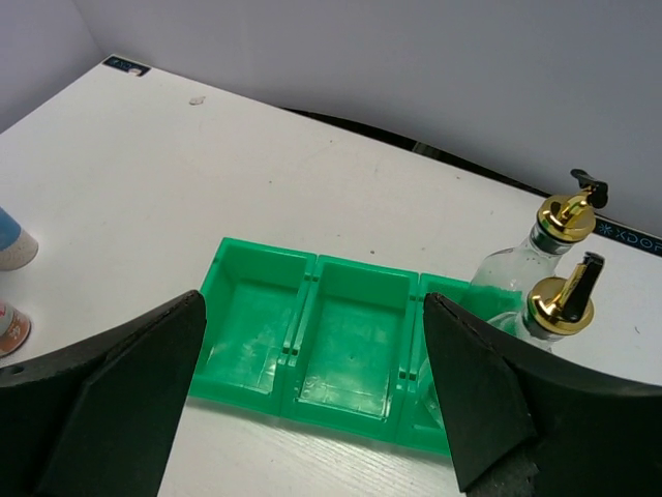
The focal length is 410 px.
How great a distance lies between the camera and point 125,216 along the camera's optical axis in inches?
24.36

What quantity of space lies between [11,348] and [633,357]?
76.8 centimetres

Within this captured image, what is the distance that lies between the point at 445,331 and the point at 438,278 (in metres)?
0.353

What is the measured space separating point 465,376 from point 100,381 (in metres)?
0.084

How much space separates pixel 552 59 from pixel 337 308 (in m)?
0.419

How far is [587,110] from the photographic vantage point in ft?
1.744

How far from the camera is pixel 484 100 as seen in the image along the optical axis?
0.598 meters

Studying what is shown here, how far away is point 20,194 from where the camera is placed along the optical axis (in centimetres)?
64.8

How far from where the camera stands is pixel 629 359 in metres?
0.494

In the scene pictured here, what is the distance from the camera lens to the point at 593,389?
0.198 ft

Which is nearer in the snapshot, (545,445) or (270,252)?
(545,445)

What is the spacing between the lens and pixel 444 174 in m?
0.664

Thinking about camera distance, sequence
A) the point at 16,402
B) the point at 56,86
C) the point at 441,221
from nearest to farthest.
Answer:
1. the point at 16,402
2. the point at 441,221
3. the point at 56,86

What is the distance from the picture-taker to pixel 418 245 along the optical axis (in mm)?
585

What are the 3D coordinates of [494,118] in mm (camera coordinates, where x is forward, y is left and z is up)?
(612, -249, 207)

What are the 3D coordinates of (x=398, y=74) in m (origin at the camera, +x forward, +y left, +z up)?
(0.635, -0.106, 0.284)

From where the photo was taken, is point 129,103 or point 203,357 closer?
point 203,357
